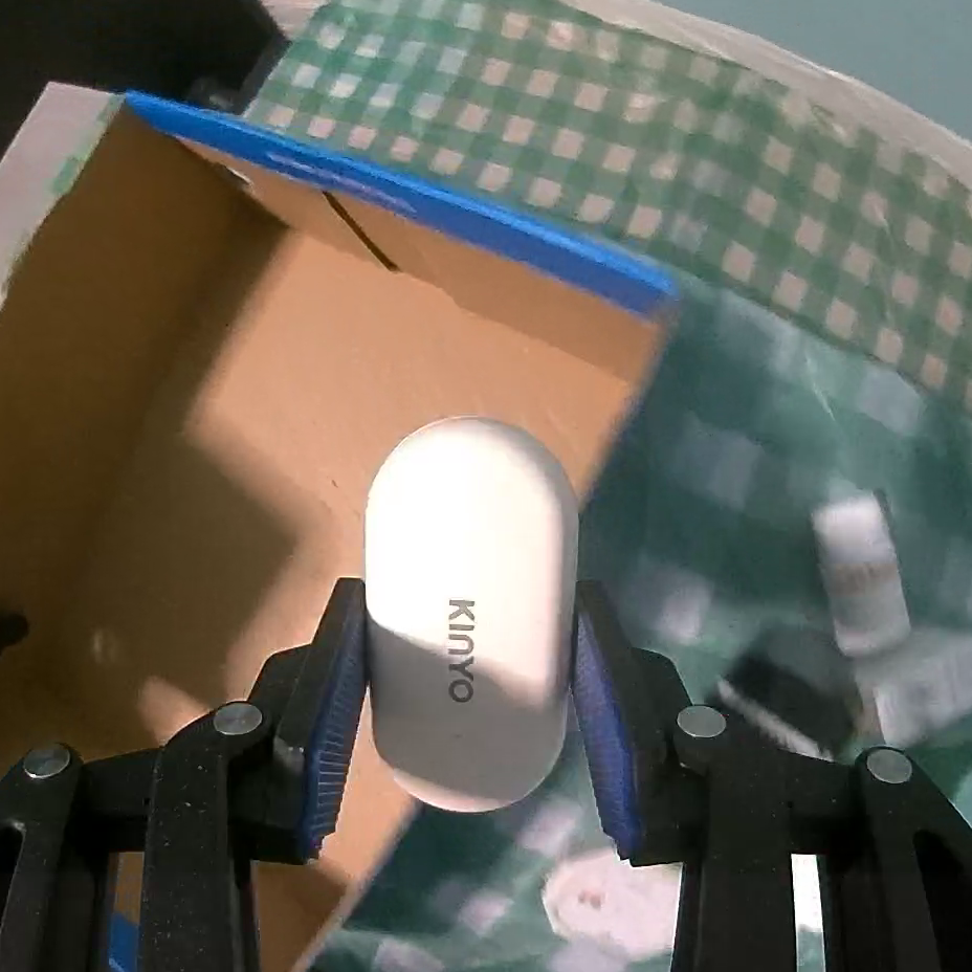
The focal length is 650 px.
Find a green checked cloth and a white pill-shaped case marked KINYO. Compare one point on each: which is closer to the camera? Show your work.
Green checked cloth: at (809, 208), depth ≈ 56.4 cm
White pill-shaped case marked KINYO: at (468, 609), depth ≈ 9.8 cm
Compare the depths: 9.8 < 56.4
Answer: white pill-shaped case marked KINYO
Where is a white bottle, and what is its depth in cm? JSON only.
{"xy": [860, 566], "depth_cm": 22.9}
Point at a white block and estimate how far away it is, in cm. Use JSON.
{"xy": [928, 682], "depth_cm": 17.8}
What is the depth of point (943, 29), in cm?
38.0
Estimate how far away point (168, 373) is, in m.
0.303
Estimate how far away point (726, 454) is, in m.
0.247
